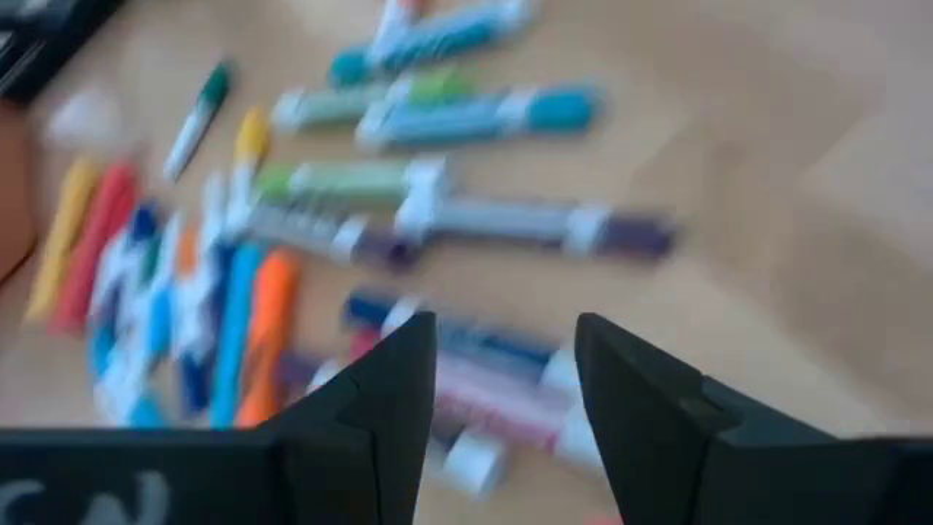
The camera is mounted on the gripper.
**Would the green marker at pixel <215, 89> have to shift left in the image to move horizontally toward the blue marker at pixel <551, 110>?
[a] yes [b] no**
b

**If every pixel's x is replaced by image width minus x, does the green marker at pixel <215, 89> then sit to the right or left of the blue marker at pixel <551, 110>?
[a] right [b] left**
a

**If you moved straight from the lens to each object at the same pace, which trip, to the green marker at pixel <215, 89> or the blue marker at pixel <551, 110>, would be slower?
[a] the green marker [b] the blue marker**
a

